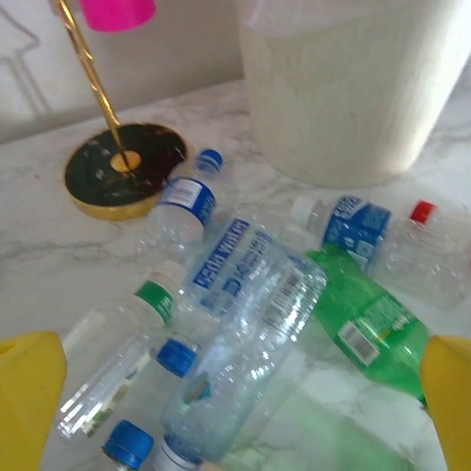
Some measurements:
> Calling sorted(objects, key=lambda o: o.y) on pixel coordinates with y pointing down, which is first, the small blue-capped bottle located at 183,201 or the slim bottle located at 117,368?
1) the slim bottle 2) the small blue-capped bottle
2) the small blue-capped bottle
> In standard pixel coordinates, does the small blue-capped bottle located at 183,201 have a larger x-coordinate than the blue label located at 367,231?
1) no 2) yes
1) no
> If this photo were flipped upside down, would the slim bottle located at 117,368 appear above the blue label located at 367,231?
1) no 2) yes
2) yes
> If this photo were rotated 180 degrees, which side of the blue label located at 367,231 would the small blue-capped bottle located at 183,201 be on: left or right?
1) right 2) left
1) right
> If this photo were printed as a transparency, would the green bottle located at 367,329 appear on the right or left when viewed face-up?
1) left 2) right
2) right
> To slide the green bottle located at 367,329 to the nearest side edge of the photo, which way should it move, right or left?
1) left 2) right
2) right
